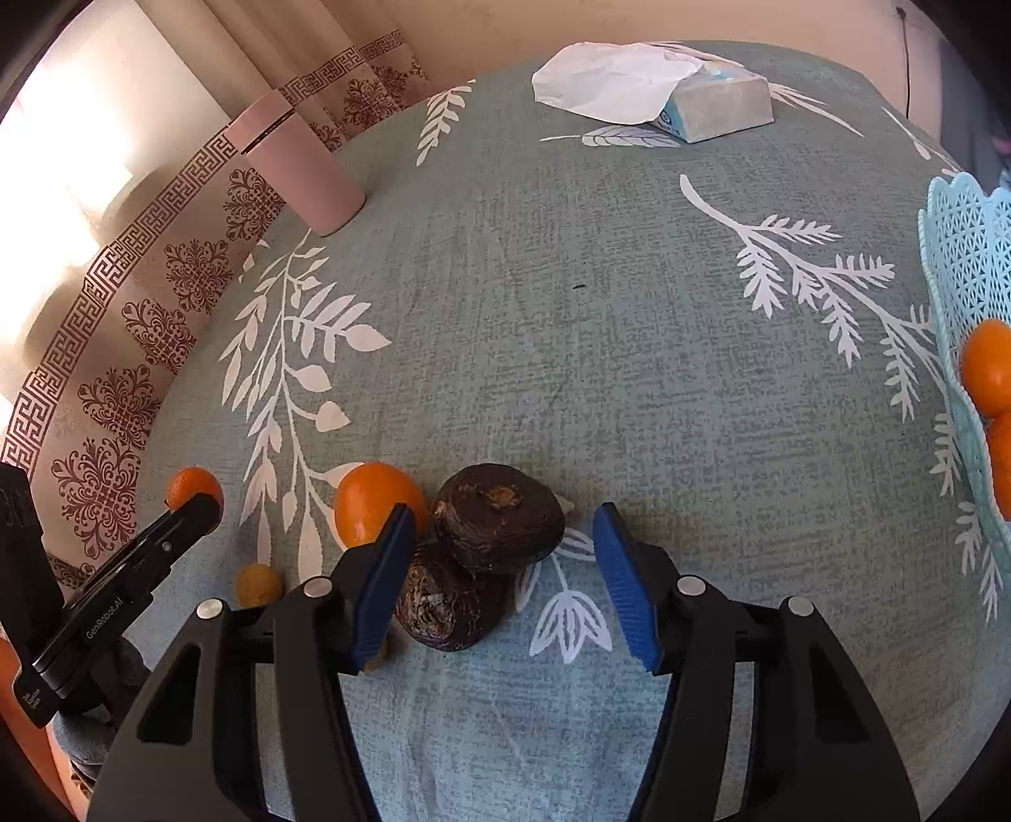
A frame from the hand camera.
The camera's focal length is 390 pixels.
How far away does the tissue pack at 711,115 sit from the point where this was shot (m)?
0.168
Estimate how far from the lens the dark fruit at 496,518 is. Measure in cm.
10.9
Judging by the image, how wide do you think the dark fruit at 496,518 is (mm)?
35
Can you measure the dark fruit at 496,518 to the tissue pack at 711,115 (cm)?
26.9
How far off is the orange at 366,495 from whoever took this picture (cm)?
12.9
